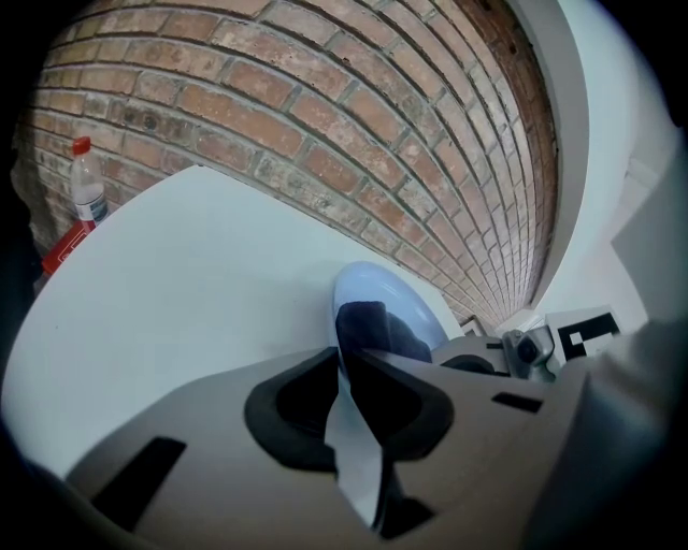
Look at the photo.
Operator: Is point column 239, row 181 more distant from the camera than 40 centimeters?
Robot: No.
